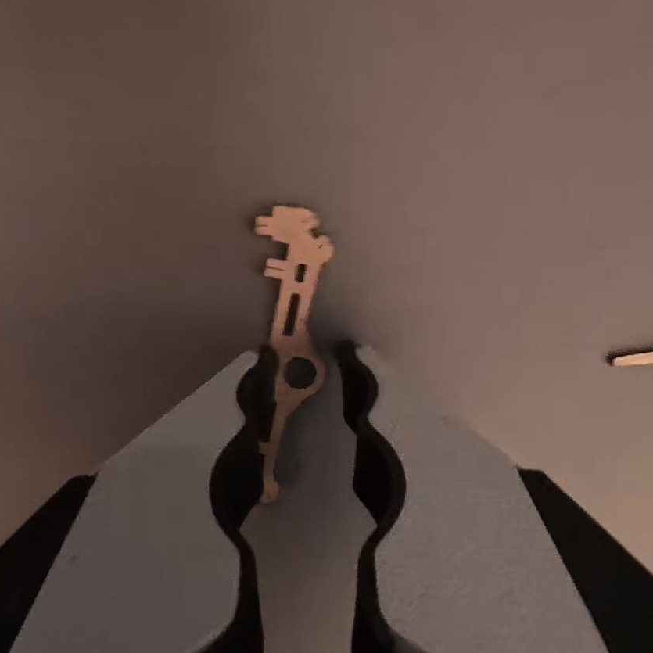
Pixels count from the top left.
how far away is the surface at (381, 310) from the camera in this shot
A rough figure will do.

16 centimeters

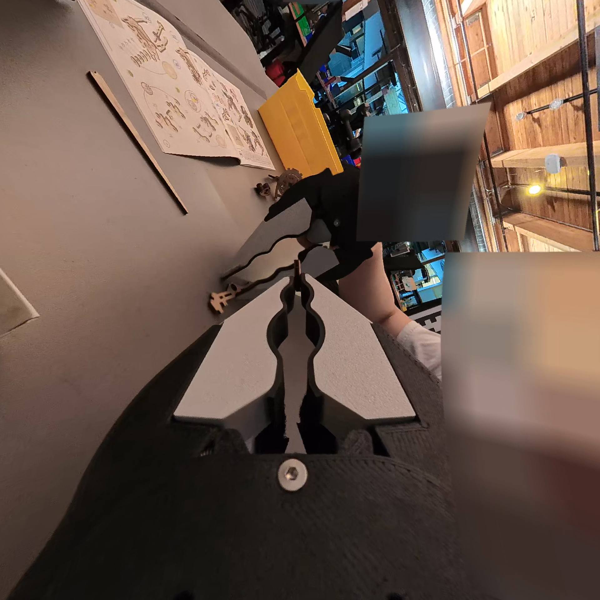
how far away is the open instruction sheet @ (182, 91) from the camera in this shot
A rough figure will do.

26 centimeters

